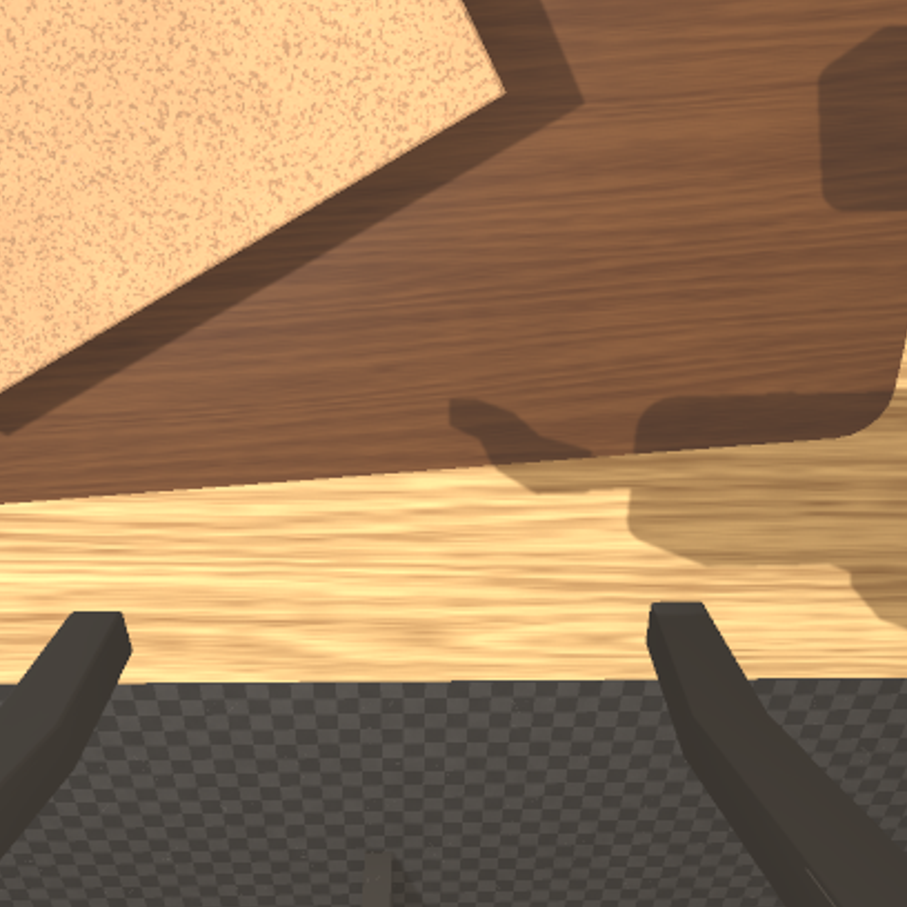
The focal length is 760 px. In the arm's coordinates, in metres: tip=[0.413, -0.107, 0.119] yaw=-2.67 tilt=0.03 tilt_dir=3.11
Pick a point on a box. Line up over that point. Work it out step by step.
Box: at (45, 121)
Going straight down, the gripper lands at: (403, 332)
Offset right in the image: about -0.072 m
Offset up in the image: about 0.072 m
Image right, in the arm's axes = (cos(yaw), sin(yaw)) = (cos(-2.67), sin(-2.67)) = (-0.891, -0.454)
Image up, in the arm's axes = (-sin(yaw), cos(yaw)) = (0.454, -0.891)
Move = offset right * image right + offset up * image up = -0.072 * (-0.891, -0.454) + 0.072 * (0.454, -0.891) = (0.097, -0.031) m
New position = tip + move = (0.413, -0.107) + (0.097, -0.031) = (0.510, -0.138) m
Length of the move = sqrt(0.097^2 + (-0.031)^2) = 0.102 m
Lined up already (within 0.02 m)? 0.102 >= 0.02, so no
